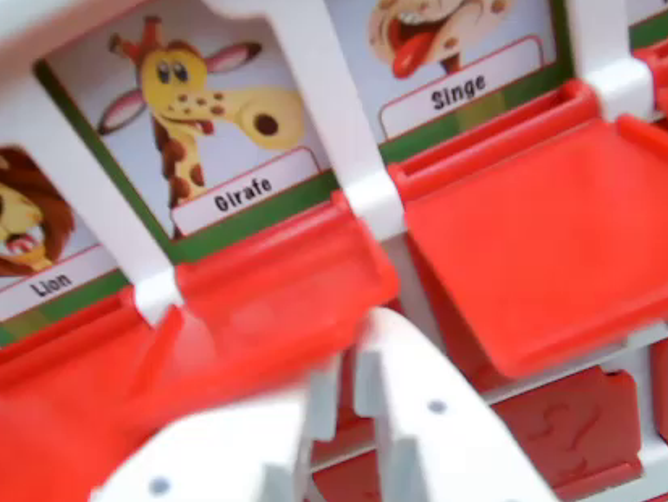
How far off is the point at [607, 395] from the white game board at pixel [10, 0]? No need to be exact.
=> 10 centimetres.
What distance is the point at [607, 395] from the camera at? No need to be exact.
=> 10 centimetres.
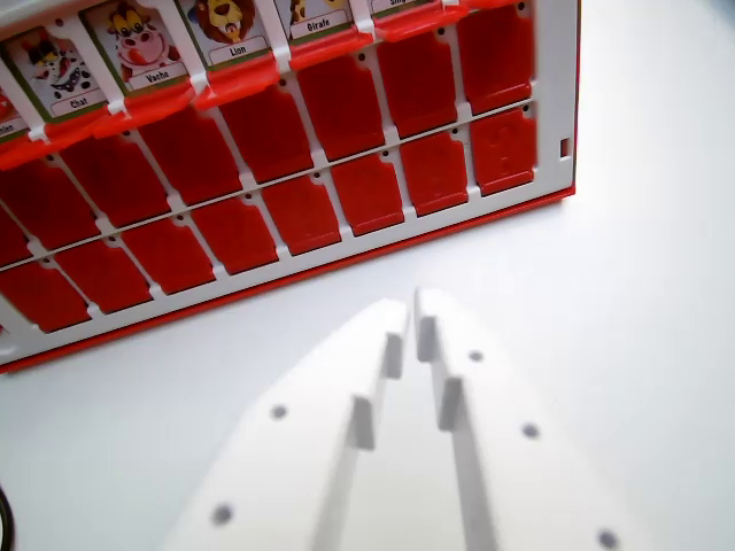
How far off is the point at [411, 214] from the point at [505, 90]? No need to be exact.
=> 6 centimetres.
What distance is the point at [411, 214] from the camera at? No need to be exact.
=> 19 centimetres.
